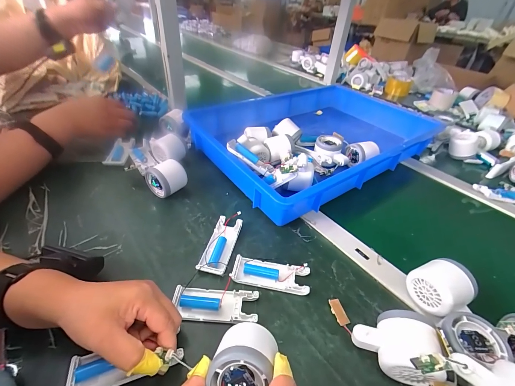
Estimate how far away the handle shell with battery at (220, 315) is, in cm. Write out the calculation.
Opposite edges: (176, 307), (257, 314)
Real size ~ 10.2 cm
Apparent size = sqrt((257 - 176)**2 + (314 - 307)**2) = 81 px
Focal length ~ 250 px
Distance from the camera = focal length * real size / apparent size = 250 * 10.2 / 81 = 31.5 cm
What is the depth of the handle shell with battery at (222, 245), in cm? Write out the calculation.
Opposite edges: (224, 216), (203, 271)
Real size ~ 9.2 cm
Apparent size = sqrt((224 - 203)**2 + (271 - 216)**2) = 59 px
Distance from the camera = focal length * real size / apparent size = 250 * 9.2 / 59 = 39.0 cm
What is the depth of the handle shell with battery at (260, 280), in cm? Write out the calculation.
Opposite edges: (229, 276), (309, 287)
Real size ~ 11.2 cm
Apparent size = sqrt((309 - 229)**2 + (287 - 276)**2) = 81 px
Distance from the camera = focal length * real size / apparent size = 250 * 11.2 / 81 = 34.6 cm
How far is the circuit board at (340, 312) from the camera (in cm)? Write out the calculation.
Opposite edges: (331, 299), (345, 325)
Real size ~ 3.9 cm
Apparent size = sqrt((345 - 331)**2 + (325 - 299)**2) = 30 px
Distance from the camera = focal length * real size / apparent size = 250 * 3.9 / 30 = 32.5 cm
